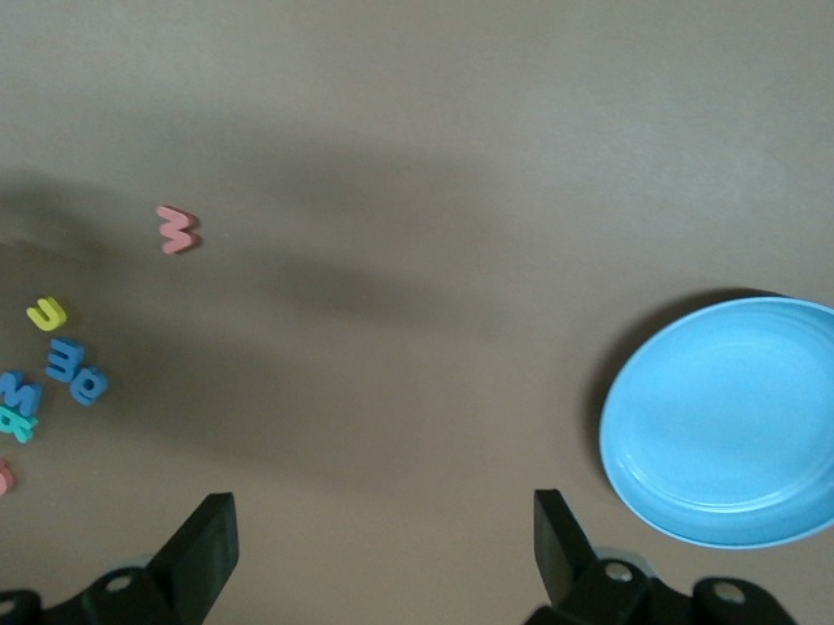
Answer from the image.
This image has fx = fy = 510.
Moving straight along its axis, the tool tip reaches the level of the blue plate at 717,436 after 202 mm.
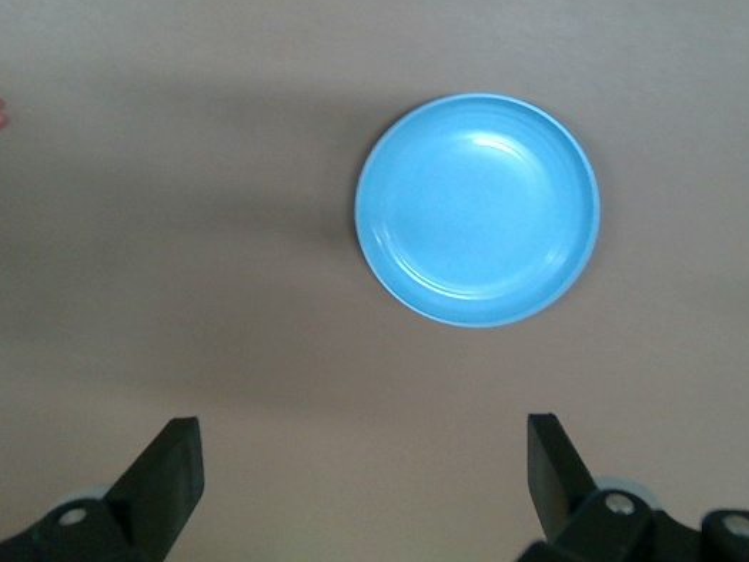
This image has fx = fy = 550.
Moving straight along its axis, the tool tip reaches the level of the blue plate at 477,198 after 309 mm.
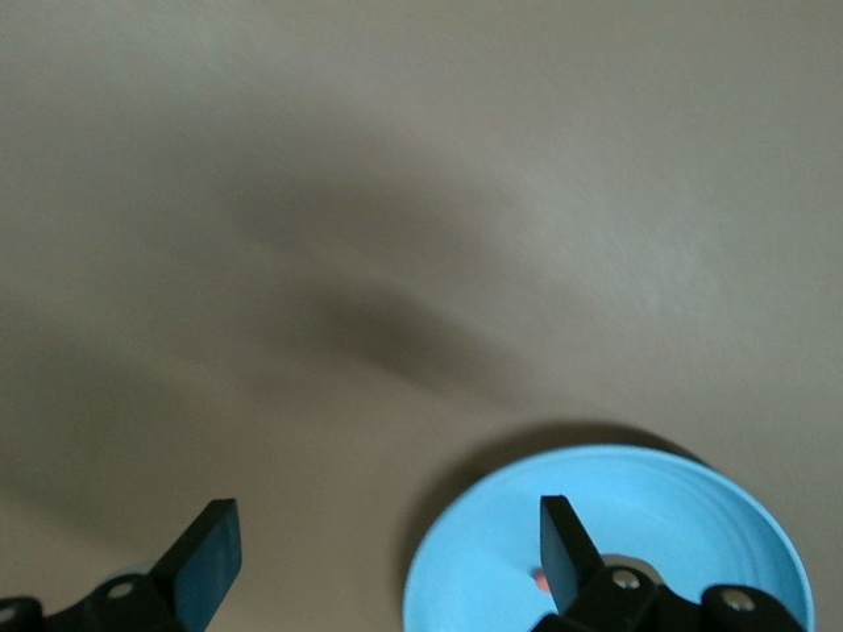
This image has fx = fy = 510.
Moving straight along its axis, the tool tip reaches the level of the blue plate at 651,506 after 86 mm.
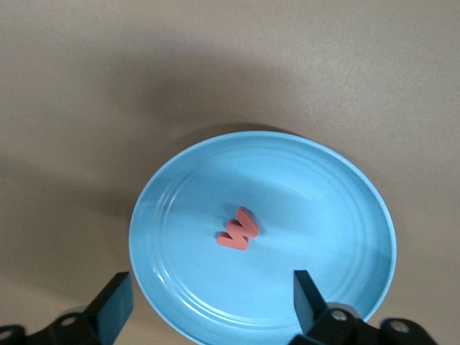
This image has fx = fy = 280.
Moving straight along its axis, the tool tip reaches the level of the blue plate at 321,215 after 49 mm.
